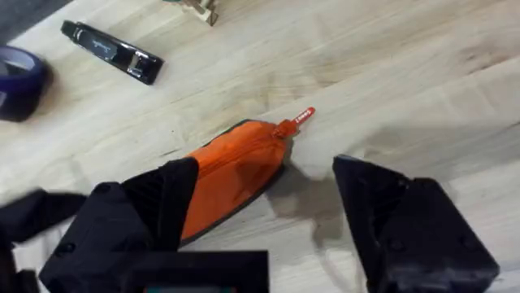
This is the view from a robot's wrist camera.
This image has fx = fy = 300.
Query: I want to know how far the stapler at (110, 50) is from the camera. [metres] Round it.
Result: 0.37 metres
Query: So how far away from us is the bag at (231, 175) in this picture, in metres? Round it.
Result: 0.29 metres
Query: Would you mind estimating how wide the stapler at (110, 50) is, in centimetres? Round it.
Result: 3 centimetres
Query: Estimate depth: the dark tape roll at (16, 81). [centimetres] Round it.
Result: 45 centimetres
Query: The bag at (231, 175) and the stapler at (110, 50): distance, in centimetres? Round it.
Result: 23 centimetres
